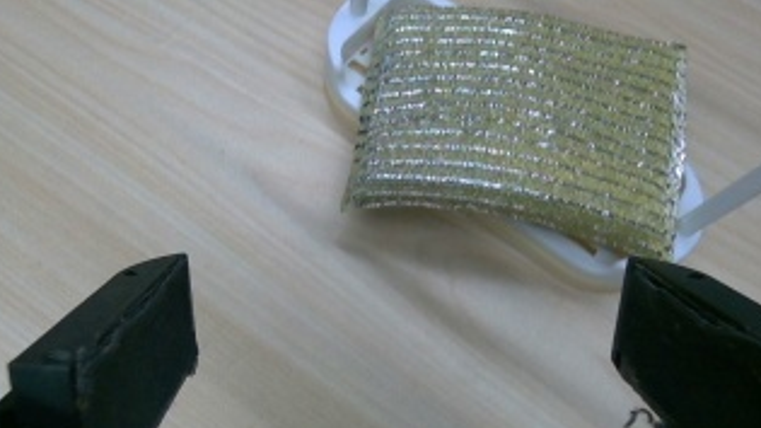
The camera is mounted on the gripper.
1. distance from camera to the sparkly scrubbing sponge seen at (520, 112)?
approx. 18.7 cm
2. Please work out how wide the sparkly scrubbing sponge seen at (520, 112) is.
approx. 11.7 cm
